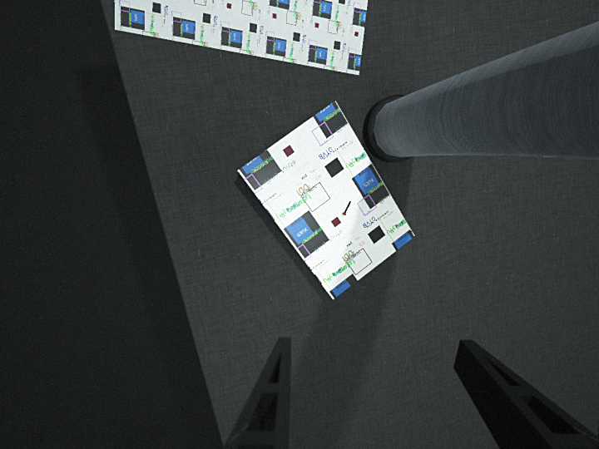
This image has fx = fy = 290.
larger camera distance the book at pixel x=319, y=196 or the spot at pixel x=403, y=444: the spot at pixel x=403, y=444
larger camera distance the spot at pixel x=458, y=244 or the spot at pixel x=250, y=248: the spot at pixel x=458, y=244
larger camera distance the spot at pixel x=389, y=206 or the spot at pixel x=539, y=306: the spot at pixel x=539, y=306
